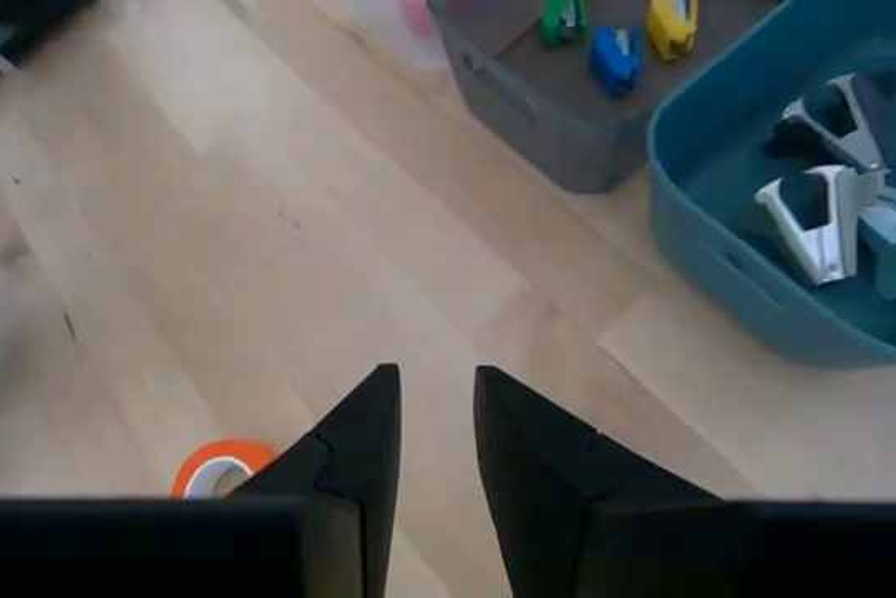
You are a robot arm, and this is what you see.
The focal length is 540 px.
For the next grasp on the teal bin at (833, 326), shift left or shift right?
right
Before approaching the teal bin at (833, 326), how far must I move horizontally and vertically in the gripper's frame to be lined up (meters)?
0.147 to the right, 0.021 down
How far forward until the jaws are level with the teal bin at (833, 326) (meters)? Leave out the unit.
0.079
